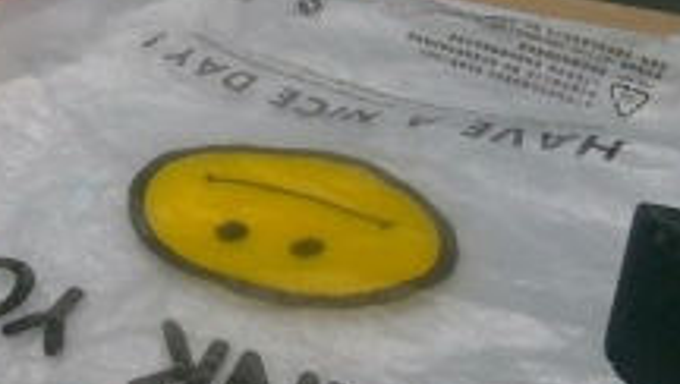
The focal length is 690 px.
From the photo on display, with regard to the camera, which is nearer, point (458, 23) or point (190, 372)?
point (190, 372)

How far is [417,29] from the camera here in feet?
1.08

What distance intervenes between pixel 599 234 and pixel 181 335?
148mm

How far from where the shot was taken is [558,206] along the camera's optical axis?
265mm

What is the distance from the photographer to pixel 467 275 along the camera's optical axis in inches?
9.23

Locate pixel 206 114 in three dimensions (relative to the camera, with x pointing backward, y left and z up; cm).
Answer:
(-30.1, 6.0, 3.4)

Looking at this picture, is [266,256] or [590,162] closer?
[266,256]

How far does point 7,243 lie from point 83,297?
0.135 feet

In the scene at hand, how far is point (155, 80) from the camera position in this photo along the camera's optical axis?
1.050 feet

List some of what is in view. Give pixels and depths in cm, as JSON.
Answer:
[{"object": "bag", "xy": [294, 218], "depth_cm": 24.8}]

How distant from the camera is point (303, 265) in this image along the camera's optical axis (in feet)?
0.75

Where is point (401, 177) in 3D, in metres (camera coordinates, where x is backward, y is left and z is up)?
(-0.273, -0.022, 0.005)

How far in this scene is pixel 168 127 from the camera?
0.951 feet

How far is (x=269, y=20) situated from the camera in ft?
1.13

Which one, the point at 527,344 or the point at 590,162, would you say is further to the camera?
the point at 590,162

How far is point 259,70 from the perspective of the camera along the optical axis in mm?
332

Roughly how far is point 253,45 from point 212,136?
0.07 m
